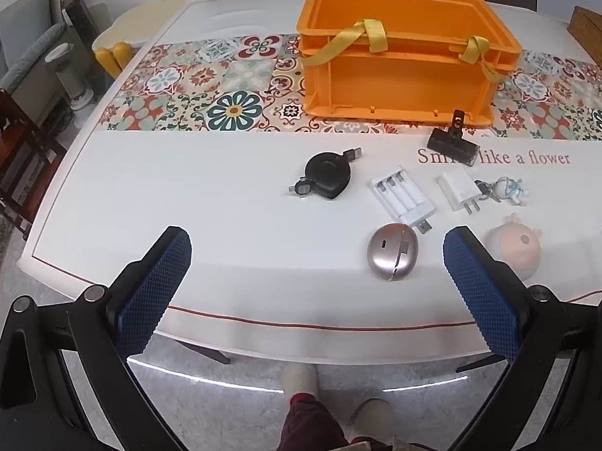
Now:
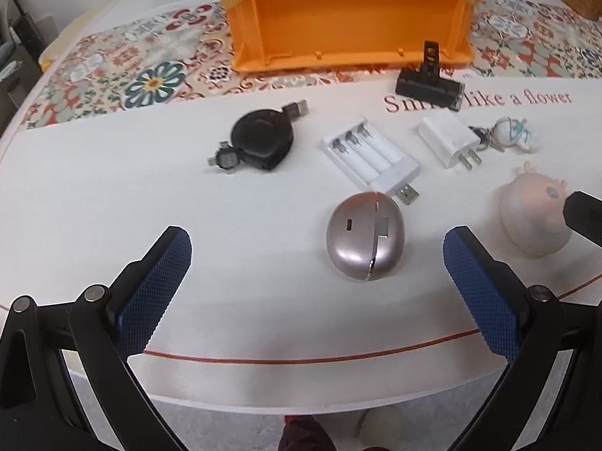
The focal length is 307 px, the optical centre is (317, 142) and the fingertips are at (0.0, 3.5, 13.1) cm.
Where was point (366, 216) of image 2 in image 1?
[394, 239]
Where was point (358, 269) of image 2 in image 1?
[386, 273]
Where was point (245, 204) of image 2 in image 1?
[312, 221]
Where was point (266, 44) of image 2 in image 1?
[334, 96]
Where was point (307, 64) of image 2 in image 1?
[363, 116]
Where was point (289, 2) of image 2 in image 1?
[356, 69]
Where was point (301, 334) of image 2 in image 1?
[343, 311]
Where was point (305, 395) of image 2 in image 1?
[341, 352]
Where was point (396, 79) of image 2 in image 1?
[429, 136]
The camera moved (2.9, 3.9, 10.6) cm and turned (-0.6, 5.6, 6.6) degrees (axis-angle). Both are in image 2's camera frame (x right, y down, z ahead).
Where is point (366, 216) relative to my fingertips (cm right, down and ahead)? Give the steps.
Same point in image 1: (394, 239)
Lens distortion: too large to triangulate
Estimated depth ≈ 19.4 cm
Right of the camera ≈ 3.2 cm
Down from the camera ≈ 4.8 cm
From the fingertips = (right, down, depth) - fingertips = (3.2, 4.8, 19.4) - (0.0, 3.5, 13.1) = (3.2, 1.3, 6.3) cm
Between the fingers? no
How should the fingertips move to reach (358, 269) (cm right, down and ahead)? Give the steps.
Same point in image 1: (386, 273)
Lens distortion: too large to triangulate
Estimated depth ≈ 17.7 cm
Right of the camera ≈ 2.6 cm
Down from the camera ≈ 7.9 cm
From the fingertips = (right, down, depth) - fingertips = (2.6, 7.9, 17.7) - (0.0, 3.5, 13.1) = (2.6, 4.4, 4.6) cm
Between the fingers? no
